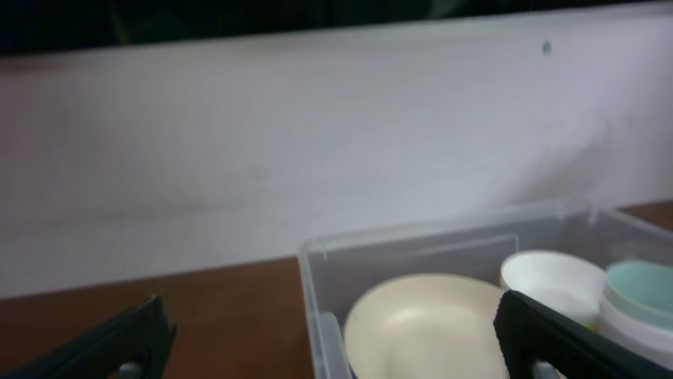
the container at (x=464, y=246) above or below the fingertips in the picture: Above.
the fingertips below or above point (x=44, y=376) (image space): Above.
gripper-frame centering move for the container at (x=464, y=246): Right: 6.5 inches, then down: 7.5 inches.
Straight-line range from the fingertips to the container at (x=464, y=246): 15.3 inches.
